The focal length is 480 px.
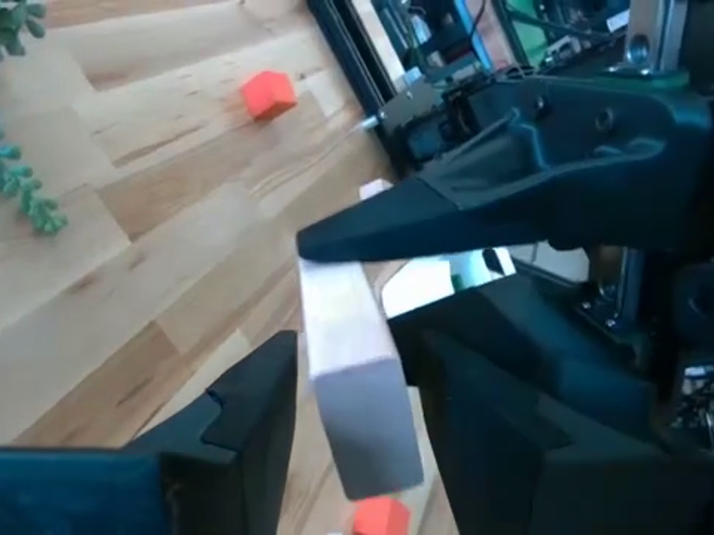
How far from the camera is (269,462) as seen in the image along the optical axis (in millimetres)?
74

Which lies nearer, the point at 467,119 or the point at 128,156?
the point at 128,156

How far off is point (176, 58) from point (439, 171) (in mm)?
309

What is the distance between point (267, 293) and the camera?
14.45 inches

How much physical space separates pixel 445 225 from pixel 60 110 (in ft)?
0.86

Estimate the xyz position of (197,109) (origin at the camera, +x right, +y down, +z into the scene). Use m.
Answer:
(-0.122, -0.121, 0.359)

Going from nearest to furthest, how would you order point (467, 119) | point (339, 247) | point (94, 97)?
point (339, 247) → point (94, 97) → point (467, 119)

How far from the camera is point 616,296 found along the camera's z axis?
0.13m

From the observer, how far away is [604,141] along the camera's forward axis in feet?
0.37

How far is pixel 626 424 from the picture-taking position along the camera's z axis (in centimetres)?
11.9

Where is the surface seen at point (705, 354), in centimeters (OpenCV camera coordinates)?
(8.7, 2.2, 12.6)

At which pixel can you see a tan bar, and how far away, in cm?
(354, 378), 8.2 cm

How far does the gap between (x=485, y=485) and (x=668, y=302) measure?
79 mm

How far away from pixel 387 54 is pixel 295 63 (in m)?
0.20

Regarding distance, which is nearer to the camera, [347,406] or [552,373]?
[347,406]

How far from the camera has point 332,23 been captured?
1.814 feet

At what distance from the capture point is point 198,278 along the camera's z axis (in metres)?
0.32

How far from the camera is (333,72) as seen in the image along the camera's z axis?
548 mm
